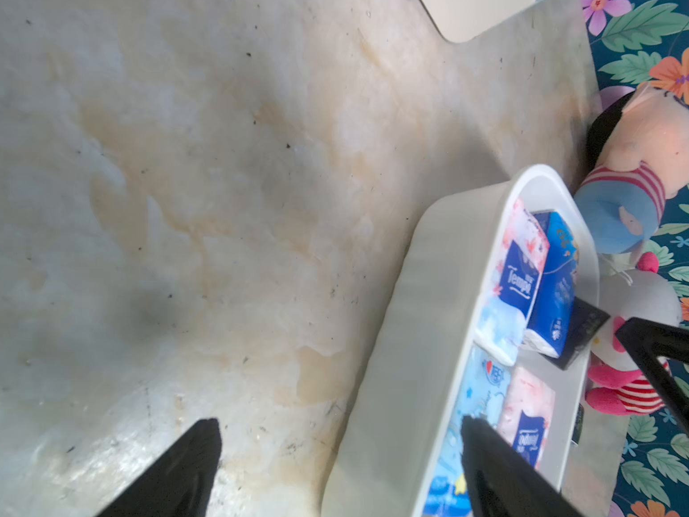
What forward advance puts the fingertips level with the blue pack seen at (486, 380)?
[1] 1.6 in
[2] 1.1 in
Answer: [1]
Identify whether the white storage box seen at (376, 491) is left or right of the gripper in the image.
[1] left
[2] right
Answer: [2]
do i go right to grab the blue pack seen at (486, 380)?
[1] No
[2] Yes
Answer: [2]
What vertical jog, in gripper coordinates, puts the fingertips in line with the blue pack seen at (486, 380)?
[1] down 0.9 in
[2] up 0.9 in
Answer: [1]
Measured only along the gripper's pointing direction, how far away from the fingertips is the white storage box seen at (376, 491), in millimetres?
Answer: 13 mm
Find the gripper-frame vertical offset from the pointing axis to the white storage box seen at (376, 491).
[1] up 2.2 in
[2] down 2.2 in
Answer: [2]
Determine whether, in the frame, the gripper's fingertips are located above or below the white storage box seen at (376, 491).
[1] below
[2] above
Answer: [2]
